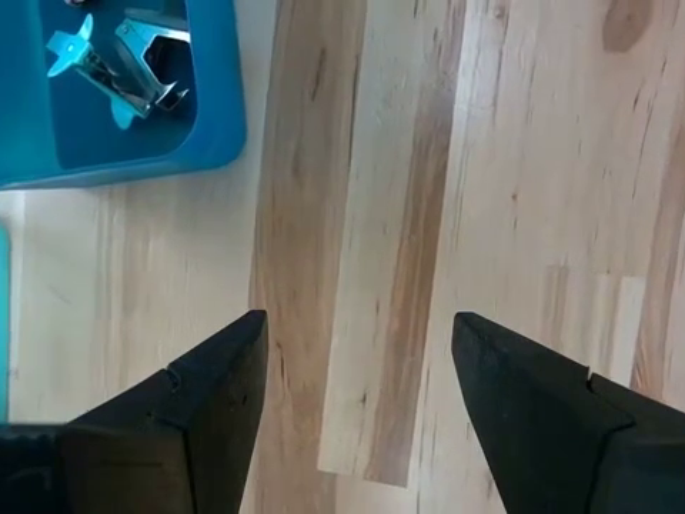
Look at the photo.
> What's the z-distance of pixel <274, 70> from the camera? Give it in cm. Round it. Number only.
22
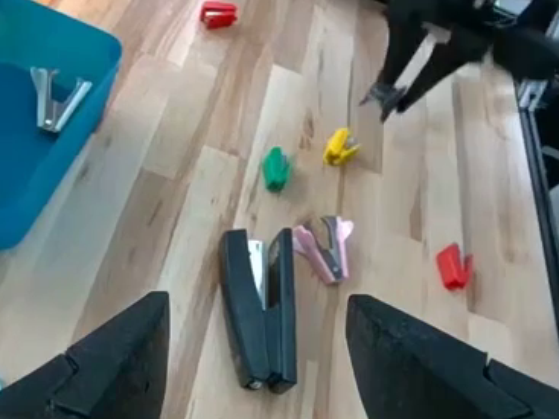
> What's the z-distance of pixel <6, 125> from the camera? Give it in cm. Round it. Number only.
38
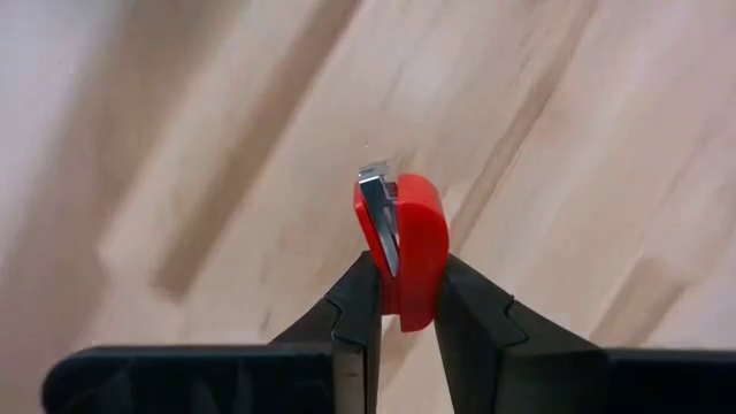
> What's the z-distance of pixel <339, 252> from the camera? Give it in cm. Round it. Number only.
18
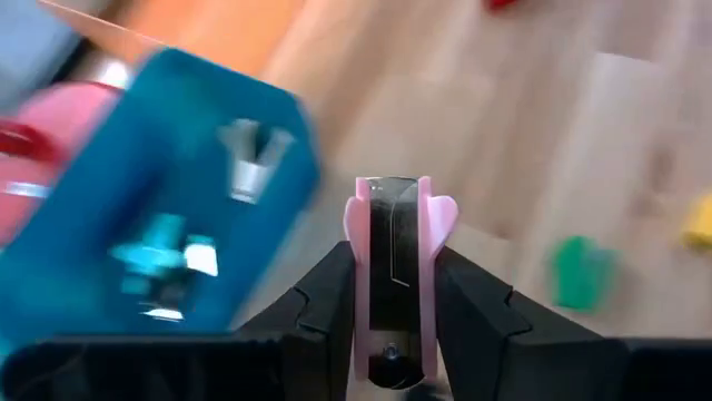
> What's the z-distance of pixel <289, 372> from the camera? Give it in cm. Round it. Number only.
4
